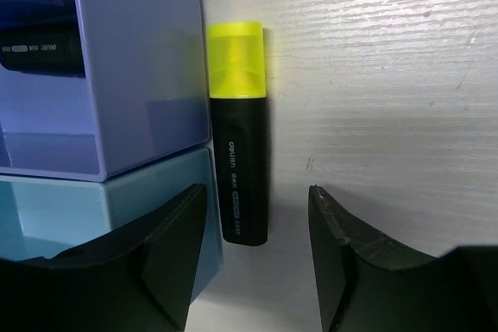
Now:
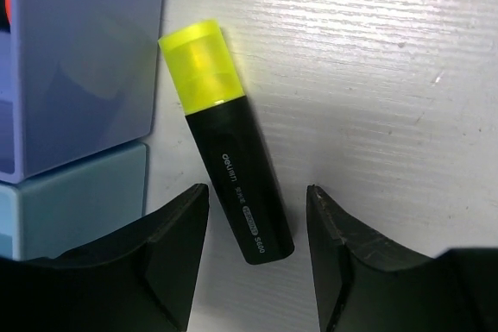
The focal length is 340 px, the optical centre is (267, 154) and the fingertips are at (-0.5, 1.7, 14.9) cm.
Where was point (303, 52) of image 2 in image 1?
[330, 42]
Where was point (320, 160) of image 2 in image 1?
[363, 143]
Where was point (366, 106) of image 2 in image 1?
[401, 82]
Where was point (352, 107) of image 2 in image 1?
[388, 85]
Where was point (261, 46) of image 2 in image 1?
[291, 46]
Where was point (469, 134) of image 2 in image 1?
out of view
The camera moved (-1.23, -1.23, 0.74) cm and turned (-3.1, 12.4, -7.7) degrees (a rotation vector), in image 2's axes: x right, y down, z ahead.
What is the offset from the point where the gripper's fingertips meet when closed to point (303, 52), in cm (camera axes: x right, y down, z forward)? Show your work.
In image 1: (330, 42)
Lens distortion: small
Without the rotation = (330, 42) rotated by (3.1, -12.4, 7.7) degrees = (272, 28)
Disparity in x = 272 − 303 = -31 px
Pixels from centre = 272 − 267 = 5 px
Depth = (focal length × move right − pixels from centre × move ahead) / disparity = (340 × (-1.23) − 5 × 0.74) / (-31) = (-418.2 − 3.7) / (-31) = -421.9 / (-31) = 13.6 cm
Right of the camera = (x − centre x) × depth / focal length = (303 − 267) × 13.6 / 340 = 1.4 cm
Down from the camera = (y − centre y) × depth / focal length = (52 − 154) × 13.6 / 340 = -4.1 cm
Offset = (right, down, depth) − fingertips = (1.4, -4.1, 13.6) − (-0.5, 1.7, 14.9) = (1.9, -5.8, -1.3) cm
If I closed now, would that point be between the fingertips? no
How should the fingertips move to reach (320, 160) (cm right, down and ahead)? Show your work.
In image 1: (363, 143)
Lens distortion: small
Without the rotation = (363, 143) rotated by (3.1, -12.4, 7.7) degrees = (289, 133)
Disparity in x = 289 − 320 = -31 px
Pixels from centre = 289 − 267 = 22 px
Depth = (focal length × move right − pixels from centre × move ahead) / disparity = (340 × (-1.23) − 22 × 0.74) / (-31) = (-418.2 − 16.28) / (-31) = -434.48 / (-31) = 14.0 cm
Right of the camera = (x − centre x) × depth / focal length = (320 − 267) × 14.0 / 340 = 2.2 cm
Down from the camera = (y − centre y) × depth / focal length = (160 − 154) × 14.0 / 340 = 0.2 cm
Offset = (right, down, depth) − fingertips = (2.2, 0.2, 14.0) − (-0.5, 1.7, 14.9) = (2.7, -1.5, -0.9) cm
If I closed now, would that point be between the fingertips? maybe
